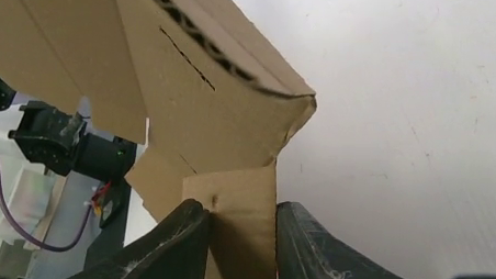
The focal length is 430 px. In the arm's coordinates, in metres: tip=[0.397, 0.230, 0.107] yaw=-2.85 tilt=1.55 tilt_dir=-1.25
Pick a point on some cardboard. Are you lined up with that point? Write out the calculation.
Cardboard: at (132, 31)
Going straight down, the gripper lands at: (240, 207)
Gap right in the image ≈ 0.010 m, after correcting for the viewing angle (in raw pixels, the point is left of the landing spot)
Gap up in the image ≈ 0.044 m
Image right, in the arm's axes = (cos(yaw), sin(yaw)) = (cos(-2.85), sin(-2.85)) = (-0.958, -0.287)
Image up, in the arm's axes = (-sin(yaw), cos(yaw)) = (0.287, -0.958)
Move = gap right * image right + gap up * image up = 0.010 * (-0.958, -0.287) + 0.044 * (0.287, -0.958) = (0.003, -0.045) m
New position = tip + move = (0.397, 0.230) + (0.003, -0.045) = (0.400, 0.185) m
Length of the move = sqrt(0.003^2 + (-0.045)^2) = 0.045 m
Lined up (within 0.02 m)? 0.045 >= 0.02, so no
